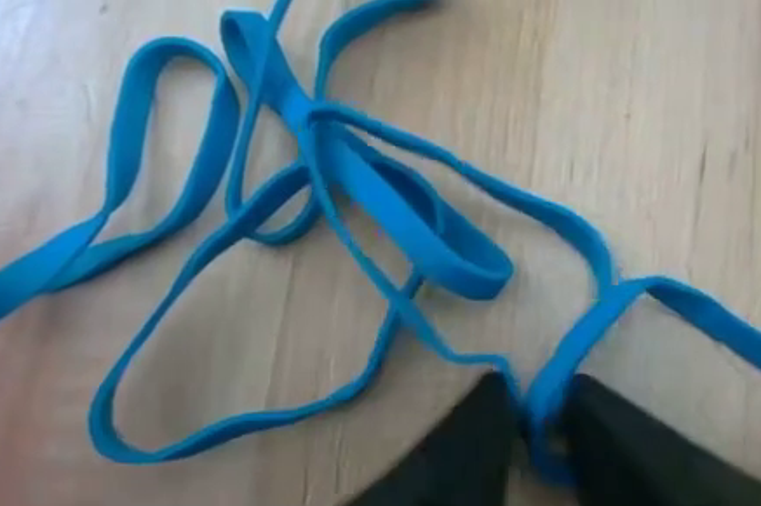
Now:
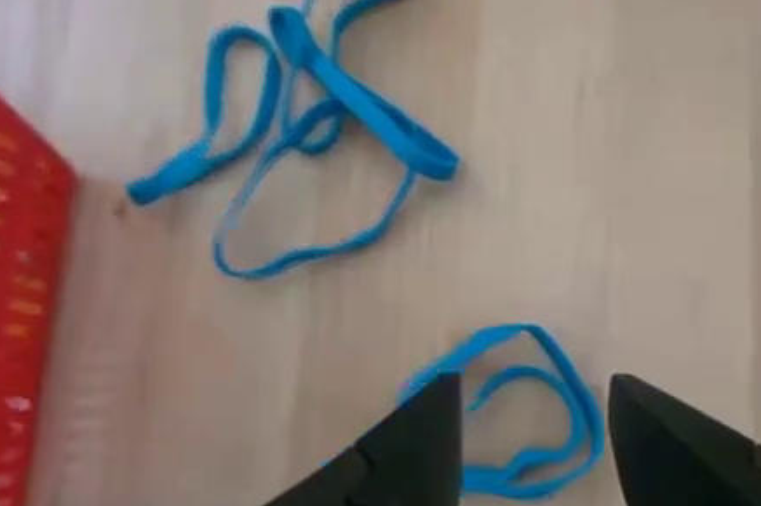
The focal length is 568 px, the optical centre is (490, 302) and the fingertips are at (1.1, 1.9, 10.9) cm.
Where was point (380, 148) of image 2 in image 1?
[385, 243]
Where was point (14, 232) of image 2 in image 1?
out of view
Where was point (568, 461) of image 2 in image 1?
out of view
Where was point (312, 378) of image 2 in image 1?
out of view
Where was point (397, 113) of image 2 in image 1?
[415, 188]
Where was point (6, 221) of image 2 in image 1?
out of view
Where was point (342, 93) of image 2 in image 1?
[325, 159]
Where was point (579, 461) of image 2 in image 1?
out of view
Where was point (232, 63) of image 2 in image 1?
[166, 93]
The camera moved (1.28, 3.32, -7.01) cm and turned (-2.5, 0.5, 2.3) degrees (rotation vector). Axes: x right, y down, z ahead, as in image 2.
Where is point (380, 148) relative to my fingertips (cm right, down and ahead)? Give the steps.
Match in image 1: (385, 243)
Lens distortion: small
Corrected for the turn = (385, 243) rotated by (2.5, -0.5, -2.3) degrees = (376, 222)
Parallax in y = 222 − 148 = 74 px
Pixels from centre = 222 − 302 = -80 px
Depth = (focal length × move down − pixels from centre × move ahead) / parallax = (568 × 3.32 − (-80) × (-7.01)) / 74 = (1885.76 − 560.8) / 74 = 1324.96 / 74 = 17.9 cm
Right of the camera = (x − centre x) × depth / focal length = (380 − 490) × 17.9 / 568 = -3.5 cm
Down from the camera = (y − centre y) × depth / focal length = (148 − 302) × 17.9 / 568 = -4.9 cm
From the fingertips = (right, down, depth) − fingertips = (-3.5, -4.9, 17.9) − (1.1, 1.9, 10.9) = (-4.6, -6.8, 7.0) cm
Is that point where the fingertips would close? no
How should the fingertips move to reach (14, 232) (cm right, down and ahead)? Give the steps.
Match in image 1: out of view, so can't triangulate
Estimated depth ≈ 15.4 cm
Right of the camera ≈ -13.1 cm
Down from the camera ≈ -1.9 cm
From the fingertips = (right, down, depth) − fingertips = (-13.1, -1.9, 15.4) − (1.1, 1.9, 10.9) = (-14.2, -3.8, 4.5) cm
Is that point where the fingertips would close? no
